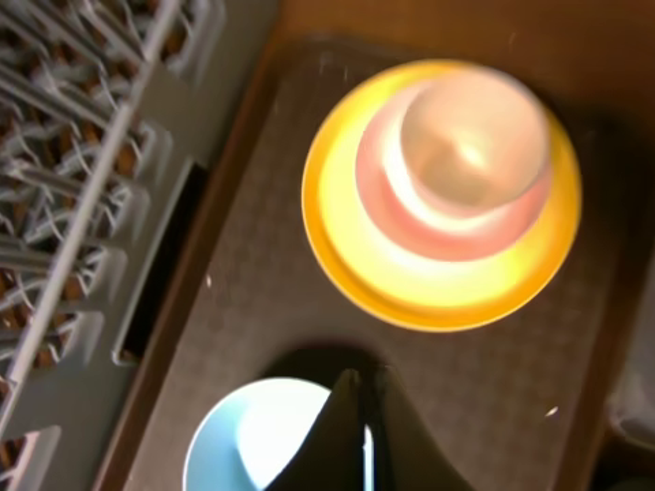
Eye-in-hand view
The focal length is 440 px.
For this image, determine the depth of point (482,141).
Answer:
8.8 in.
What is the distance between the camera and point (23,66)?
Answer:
14.8 in.
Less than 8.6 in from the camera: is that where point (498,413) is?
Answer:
No.
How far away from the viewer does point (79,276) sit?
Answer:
10.2 in.
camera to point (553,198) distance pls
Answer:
11.1 in.
